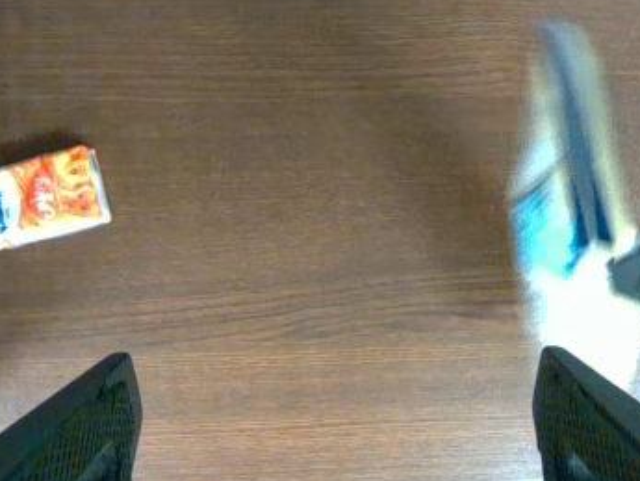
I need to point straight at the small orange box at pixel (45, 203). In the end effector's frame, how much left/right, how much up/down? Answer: left 19.4 centimeters / down 12.0 centimeters
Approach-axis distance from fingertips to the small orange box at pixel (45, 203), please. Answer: 27.2 centimeters
